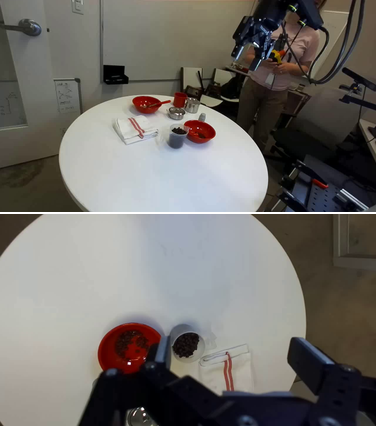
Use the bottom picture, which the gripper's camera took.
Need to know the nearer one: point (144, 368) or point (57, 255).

point (144, 368)

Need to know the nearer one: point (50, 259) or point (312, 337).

point (50, 259)

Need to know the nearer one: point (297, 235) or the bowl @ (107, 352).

bowl @ (107, 352)

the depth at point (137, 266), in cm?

52.7

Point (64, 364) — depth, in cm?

57.0

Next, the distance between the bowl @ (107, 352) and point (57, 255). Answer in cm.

25.5

